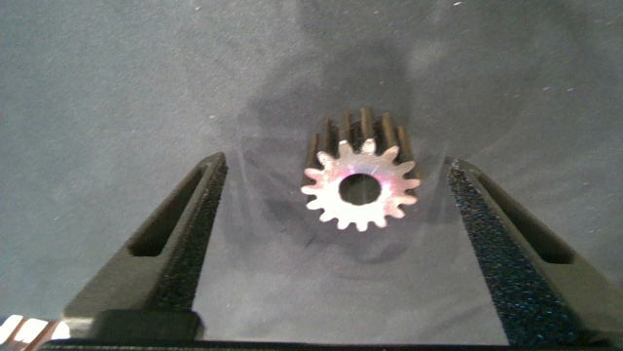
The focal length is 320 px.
If you measured from the camera, would the smaller gear at [362, 188] or the spot at [556, 202] be closer? Answer in a sentence. Answer: When the smaller gear at [362, 188] and the spot at [556, 202] are compared by distance to the camera, the closer is the smaller gear at [362, 188].
What's the distance to the spot at [177, 67] from the camera position (inches)? Answer in a sentence. Answer: The range from the camera to the spot at [177, 67] is 4.6 inches.
What's the camera depth reading for the spot at [401, 251] (inches)? Answer in a sentence. Answer: The spot at [401, 251] sits 6.6 inches from the camera.
What's the depth to the spot at [412, 190] (inches)? Answer in a sentence. Answer: The depth of the spot at [412, 190] is 4.5 inches.
Q: distance between the smaller gear at [362, 188] and the spot at [401, 251] (inches)? Answer in a sentence. Answer: The estimated distance from the spot at [401, 251] to the smaller gear at [362, 188] is 2.7 inches.
what's the real distance the spot at [412, 190] to the spot at [338, 76]
(in inches) Answer in a sentence. Answer: The estimated distance from the spot at [338, 76] to the spot at [412, 190] is 1.9 inches.
